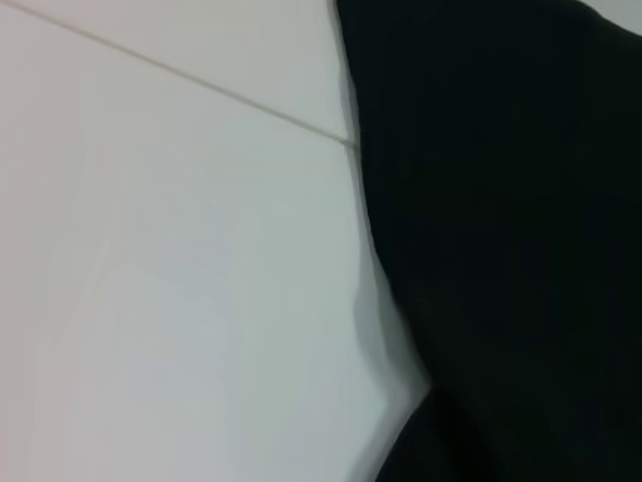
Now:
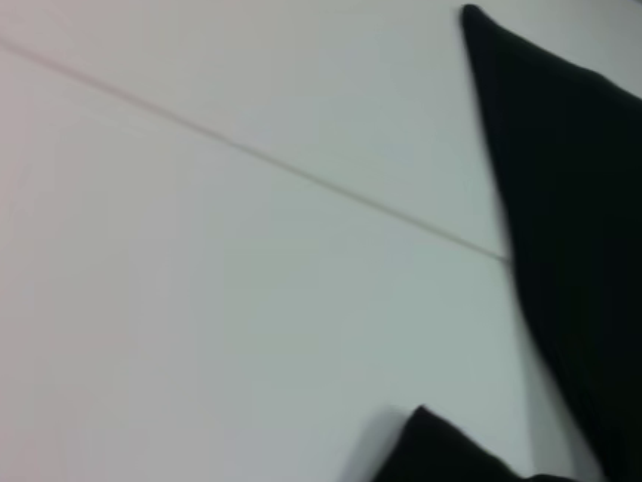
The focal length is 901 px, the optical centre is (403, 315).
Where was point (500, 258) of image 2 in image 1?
[345, 142]
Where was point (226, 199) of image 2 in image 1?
out of view
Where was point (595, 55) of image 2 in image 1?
out of view
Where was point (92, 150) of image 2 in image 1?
out of view
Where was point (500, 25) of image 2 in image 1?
out of view
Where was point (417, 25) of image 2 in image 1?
out of view
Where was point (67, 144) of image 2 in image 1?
out of view
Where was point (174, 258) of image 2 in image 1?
out of view
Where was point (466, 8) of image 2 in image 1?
out of view
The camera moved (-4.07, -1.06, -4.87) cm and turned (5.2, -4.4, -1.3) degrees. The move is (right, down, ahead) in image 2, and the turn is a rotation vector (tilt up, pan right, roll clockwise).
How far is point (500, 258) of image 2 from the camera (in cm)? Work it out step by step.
In image 1: (345, 142)
Lens distortion: small
With the camera's turn undone = (345, 142) rotated by (-5.2, 4.4, 1.3) degrees = (418, 225)
Parallax in x = 418 - 500 = -82 px
Pixels from centre = 418 - 403 = 15 px
Depth = (focal length * move right - pixels from centre * move ahead) / parallax = (901 * (-4.07) - 15 * (-4.87)) / (-82) = (-3667.07 - (-73.05)) / (-82) = -3594.02 / (-82) = 43.8 cm
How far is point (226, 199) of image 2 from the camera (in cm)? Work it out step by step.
In image 1: out of view, so can't triangulate
Depth ≈ 36.7 cm
